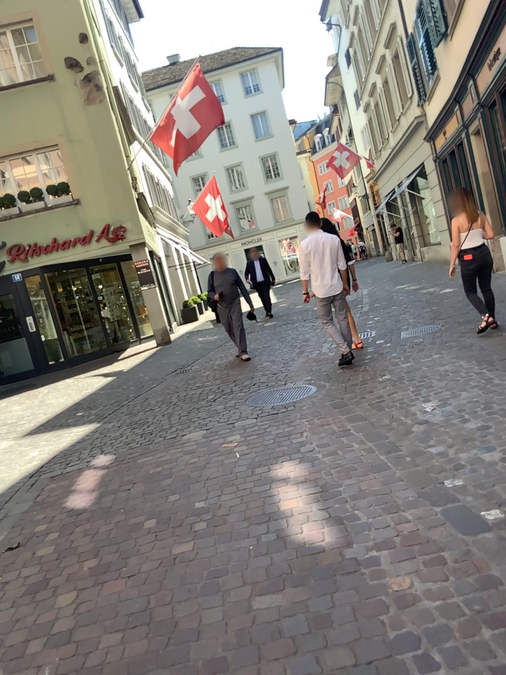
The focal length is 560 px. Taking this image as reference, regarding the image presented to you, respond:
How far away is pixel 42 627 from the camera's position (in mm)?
2447

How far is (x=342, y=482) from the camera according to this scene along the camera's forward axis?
3.23m

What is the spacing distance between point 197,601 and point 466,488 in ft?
4.71

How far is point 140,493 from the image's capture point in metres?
3.81

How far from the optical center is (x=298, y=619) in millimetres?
2092

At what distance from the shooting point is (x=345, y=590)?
2203 mm

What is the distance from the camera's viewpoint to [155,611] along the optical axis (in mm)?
2348

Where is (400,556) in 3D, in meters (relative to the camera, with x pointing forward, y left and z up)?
(2.36, -0.62, -0.93)

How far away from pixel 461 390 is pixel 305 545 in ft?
7.64

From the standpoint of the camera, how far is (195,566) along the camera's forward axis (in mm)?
2643

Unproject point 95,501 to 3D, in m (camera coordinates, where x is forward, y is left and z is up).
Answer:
(3.88, 1.10, -1.15)

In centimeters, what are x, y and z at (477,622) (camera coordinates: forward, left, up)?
(189, -75, -97)

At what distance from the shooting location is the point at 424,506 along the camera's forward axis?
2742 millimetres

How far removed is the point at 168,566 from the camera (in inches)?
106

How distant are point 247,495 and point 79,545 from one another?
3.29 feet
